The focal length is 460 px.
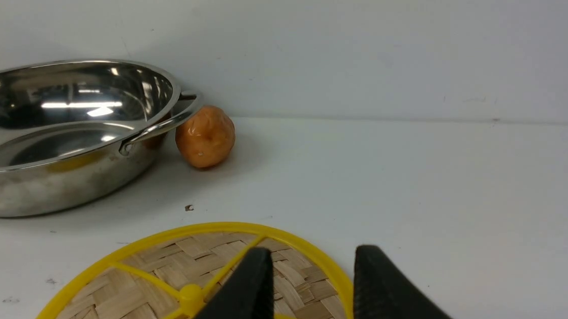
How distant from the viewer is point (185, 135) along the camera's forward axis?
0.46 meters

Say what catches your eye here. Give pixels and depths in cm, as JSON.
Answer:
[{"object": "pot", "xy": [51, 145], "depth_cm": 54.8}]

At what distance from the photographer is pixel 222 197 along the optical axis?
1.454 feet

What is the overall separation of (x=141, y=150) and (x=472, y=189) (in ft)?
1.04

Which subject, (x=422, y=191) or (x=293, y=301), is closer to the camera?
(x=293, y=301)

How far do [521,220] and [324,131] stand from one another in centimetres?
24.4

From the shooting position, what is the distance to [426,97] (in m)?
0.56

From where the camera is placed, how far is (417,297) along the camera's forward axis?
0.09 metres

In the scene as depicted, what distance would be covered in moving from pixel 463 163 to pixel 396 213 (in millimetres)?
123

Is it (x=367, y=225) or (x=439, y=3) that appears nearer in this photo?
(x=367, y=225)

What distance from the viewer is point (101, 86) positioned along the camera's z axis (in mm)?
571

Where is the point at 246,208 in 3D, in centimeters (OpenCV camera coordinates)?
(-3.4, 4.6, 42.5)

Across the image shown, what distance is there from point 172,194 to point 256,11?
0.767ft

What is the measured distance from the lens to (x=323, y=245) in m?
0.38

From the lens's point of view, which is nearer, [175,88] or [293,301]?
[293,301]

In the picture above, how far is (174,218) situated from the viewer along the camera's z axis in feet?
1.36

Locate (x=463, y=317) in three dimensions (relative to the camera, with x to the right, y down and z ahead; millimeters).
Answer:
(120, 106, 305)

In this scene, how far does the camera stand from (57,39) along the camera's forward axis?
23.29 inches
